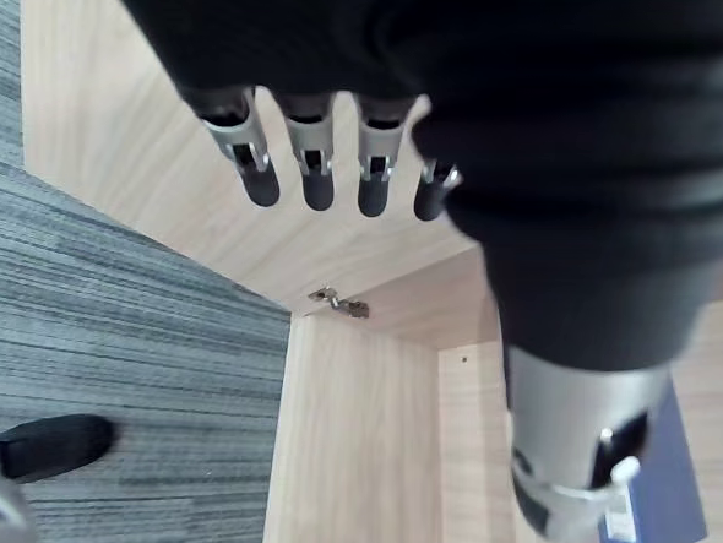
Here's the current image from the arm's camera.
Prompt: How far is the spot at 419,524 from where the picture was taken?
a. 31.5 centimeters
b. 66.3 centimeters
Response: b

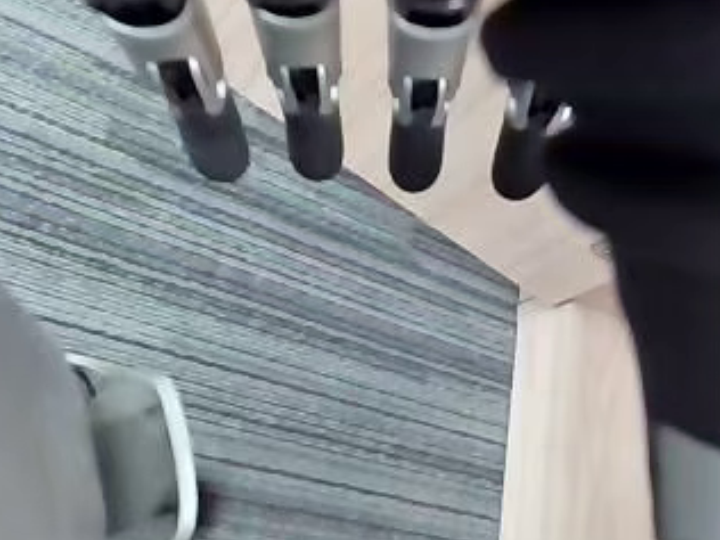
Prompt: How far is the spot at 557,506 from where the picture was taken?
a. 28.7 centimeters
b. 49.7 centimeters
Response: b

